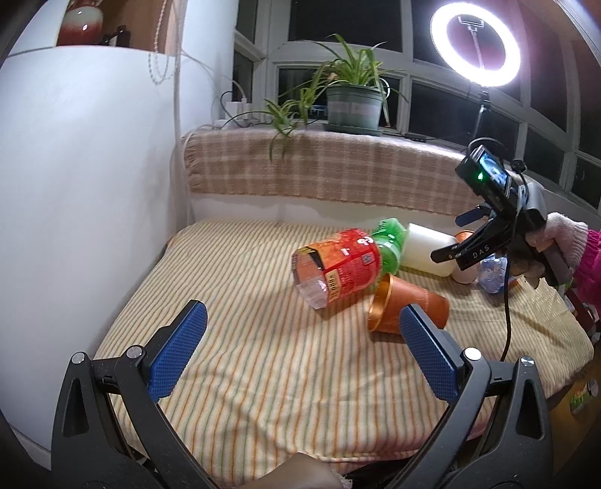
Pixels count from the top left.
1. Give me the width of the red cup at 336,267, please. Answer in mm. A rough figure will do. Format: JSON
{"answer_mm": 74}
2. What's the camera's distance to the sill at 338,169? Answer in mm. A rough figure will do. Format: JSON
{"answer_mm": 432}
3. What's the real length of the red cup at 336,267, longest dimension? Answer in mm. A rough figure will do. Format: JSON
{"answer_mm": 119}
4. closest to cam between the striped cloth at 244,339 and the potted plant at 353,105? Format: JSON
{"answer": "striped cloth"}
